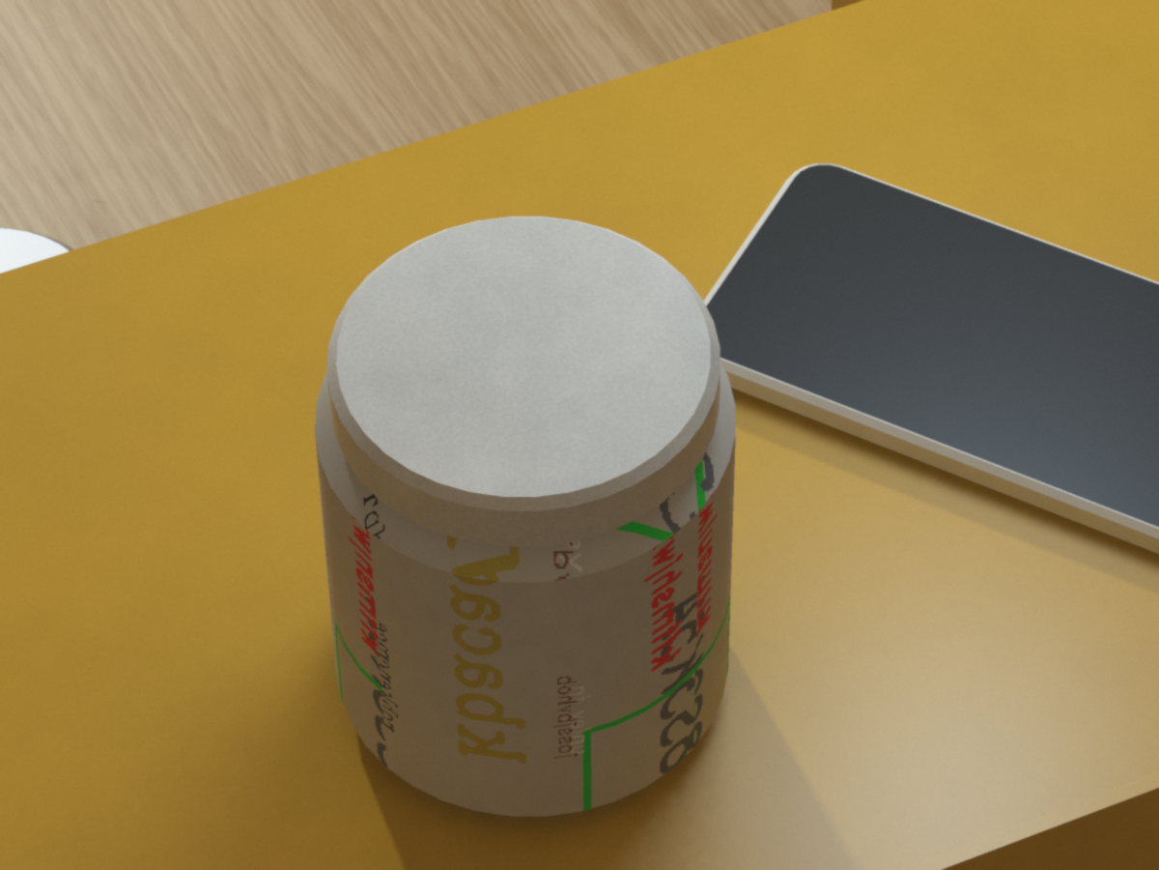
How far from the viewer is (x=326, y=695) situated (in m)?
0.907

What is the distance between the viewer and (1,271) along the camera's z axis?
141.3 cm

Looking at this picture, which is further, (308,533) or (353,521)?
(308,533)

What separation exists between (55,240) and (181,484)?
0.494 metres

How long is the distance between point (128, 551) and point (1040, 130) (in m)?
0.253

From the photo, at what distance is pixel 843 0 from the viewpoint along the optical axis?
1.416m

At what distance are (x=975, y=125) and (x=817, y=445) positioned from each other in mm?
112

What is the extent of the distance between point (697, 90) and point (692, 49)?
0.506 m

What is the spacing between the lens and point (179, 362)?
971 mm

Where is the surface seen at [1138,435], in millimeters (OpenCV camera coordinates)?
(128, 0, 943)

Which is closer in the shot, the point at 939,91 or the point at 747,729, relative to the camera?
the point at 747,729

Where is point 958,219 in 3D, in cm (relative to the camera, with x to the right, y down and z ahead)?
(9.1, -5.1, 98.7)

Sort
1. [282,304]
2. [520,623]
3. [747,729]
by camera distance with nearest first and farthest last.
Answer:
[520,623] < [747,729] < [282,304]

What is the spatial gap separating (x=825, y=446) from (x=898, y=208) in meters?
0.071

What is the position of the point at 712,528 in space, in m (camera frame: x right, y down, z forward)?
(0.027, 0.019, 0.840)

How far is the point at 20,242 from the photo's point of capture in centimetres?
142.1

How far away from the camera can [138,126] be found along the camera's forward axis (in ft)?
4.943

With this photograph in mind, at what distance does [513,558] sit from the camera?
0.817 metres

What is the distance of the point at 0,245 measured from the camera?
1.421 m

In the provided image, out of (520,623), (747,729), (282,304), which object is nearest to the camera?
(520,623)

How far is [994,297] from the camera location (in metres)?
0.971

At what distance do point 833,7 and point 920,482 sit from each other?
0.506 metres
